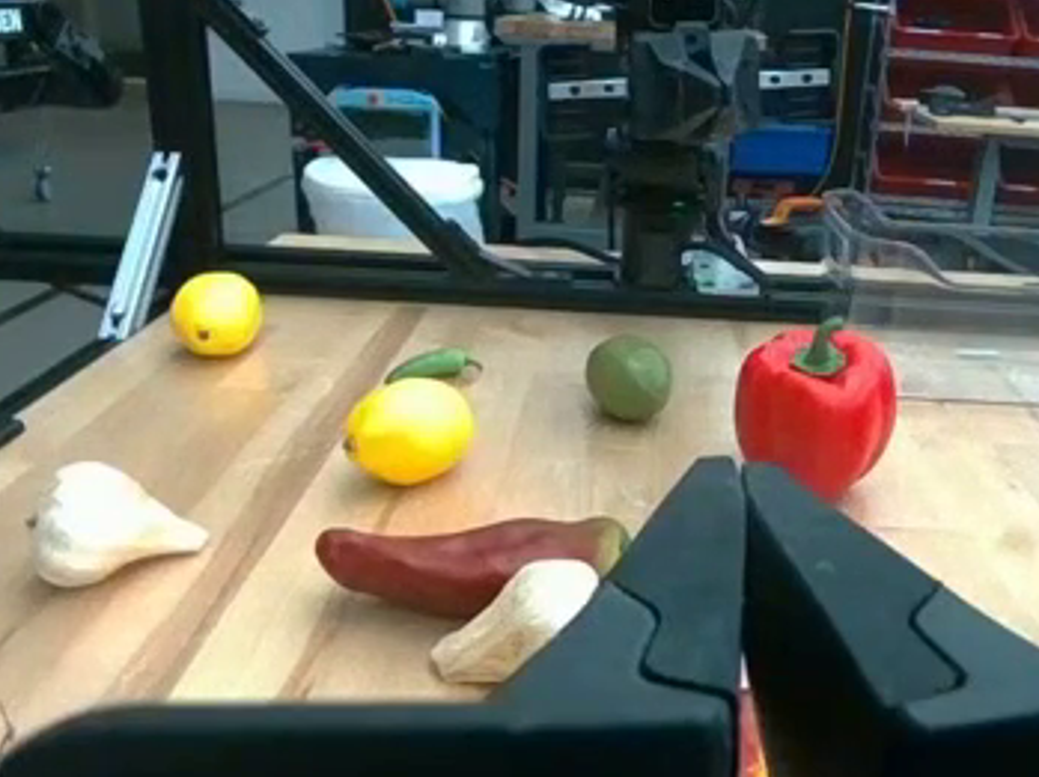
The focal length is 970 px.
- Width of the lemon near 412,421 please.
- About 5.9 centimeters.
